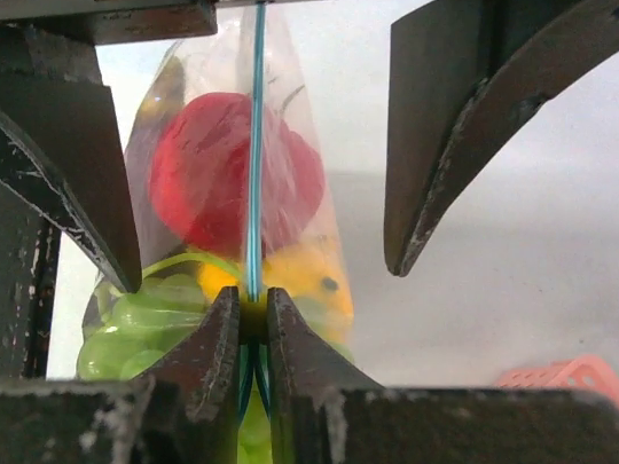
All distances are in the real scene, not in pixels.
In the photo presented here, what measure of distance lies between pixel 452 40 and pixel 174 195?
113 mm

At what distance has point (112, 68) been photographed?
1.357ft

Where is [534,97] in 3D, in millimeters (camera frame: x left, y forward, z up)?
(-44, 102, 26)

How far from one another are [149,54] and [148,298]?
0.331 m

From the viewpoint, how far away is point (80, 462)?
3.0cm

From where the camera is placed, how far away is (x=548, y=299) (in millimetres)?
474

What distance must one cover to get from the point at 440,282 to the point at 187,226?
0.316m

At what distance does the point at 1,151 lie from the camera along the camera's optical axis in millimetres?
100

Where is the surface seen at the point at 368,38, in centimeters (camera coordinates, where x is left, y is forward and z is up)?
(-5.6, 49.3, 18.9)

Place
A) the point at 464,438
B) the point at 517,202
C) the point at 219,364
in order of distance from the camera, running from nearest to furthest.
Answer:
1. the point at 464,438
2. the point at 219,364
3. the point at 517,202

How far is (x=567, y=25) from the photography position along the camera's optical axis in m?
0.080

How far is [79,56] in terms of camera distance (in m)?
0.128

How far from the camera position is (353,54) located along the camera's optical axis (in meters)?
0.484

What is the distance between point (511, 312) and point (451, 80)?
395 millimetres

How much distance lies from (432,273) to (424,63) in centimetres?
33.9

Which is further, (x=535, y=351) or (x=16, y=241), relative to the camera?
(x=535, y=351)

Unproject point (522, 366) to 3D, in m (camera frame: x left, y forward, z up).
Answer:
(-0.184, 0.448, -0.117)

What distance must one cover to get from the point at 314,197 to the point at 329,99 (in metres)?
0.281

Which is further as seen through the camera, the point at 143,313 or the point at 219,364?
the point at 143,313

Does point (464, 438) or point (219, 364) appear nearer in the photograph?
point (464, 438)

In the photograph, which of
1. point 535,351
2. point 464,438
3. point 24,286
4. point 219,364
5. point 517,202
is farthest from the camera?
point 517,202

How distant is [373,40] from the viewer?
1.621ft

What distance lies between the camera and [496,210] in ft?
1.583
